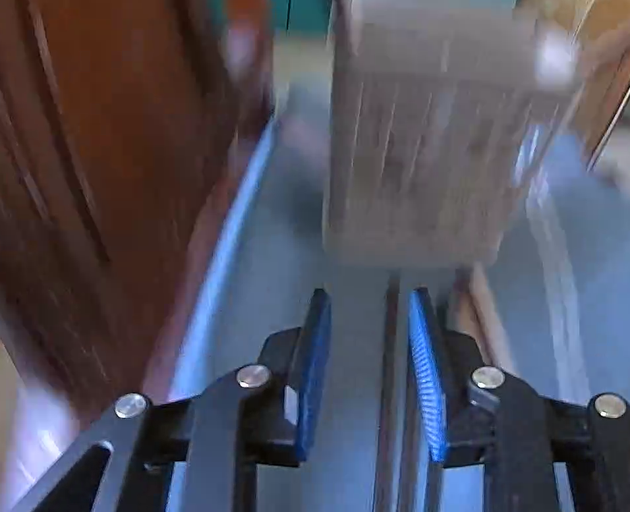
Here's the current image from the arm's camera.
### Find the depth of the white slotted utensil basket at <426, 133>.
20.3 cm, roughly.

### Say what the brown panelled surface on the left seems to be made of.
Dark, polished wood

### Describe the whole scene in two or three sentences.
A black two-fingered gripper with blue pads points across a blue-grey surface towards a pale grey, slotted container. Dark reddish-brown wooden panelling stands on the left, and some thin, dark stick-like items lie on the surface between the fingers. The picture is blurred, as if the camera was moving.

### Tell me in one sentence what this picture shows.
A blurry view from a gripper shows its two blue-padded fingers in front of a pale slotted container on a blue-grey surface.

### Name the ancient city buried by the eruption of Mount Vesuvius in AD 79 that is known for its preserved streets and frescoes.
Pompeii

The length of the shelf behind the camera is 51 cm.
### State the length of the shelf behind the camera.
51 cm

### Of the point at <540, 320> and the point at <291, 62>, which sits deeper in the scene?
I'd go with the point at <291, 62>.

